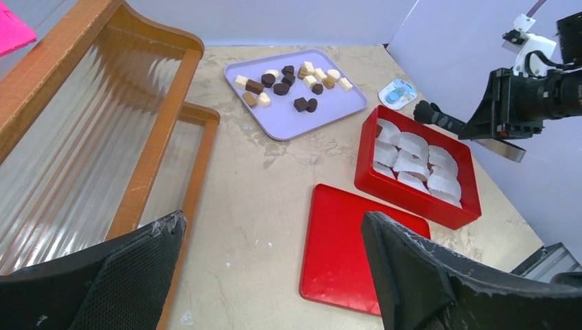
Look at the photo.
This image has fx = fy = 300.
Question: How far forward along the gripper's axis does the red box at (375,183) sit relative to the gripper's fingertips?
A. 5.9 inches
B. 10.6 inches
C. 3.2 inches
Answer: B.

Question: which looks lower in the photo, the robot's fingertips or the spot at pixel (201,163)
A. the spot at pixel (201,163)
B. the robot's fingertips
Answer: B.

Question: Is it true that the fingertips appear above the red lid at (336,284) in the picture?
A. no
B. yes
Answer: B.

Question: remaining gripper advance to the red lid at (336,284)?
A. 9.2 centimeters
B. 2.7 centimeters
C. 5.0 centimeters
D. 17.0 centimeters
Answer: A.

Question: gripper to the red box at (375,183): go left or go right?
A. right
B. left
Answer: A.

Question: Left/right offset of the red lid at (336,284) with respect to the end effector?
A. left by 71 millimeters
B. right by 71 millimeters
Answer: B.

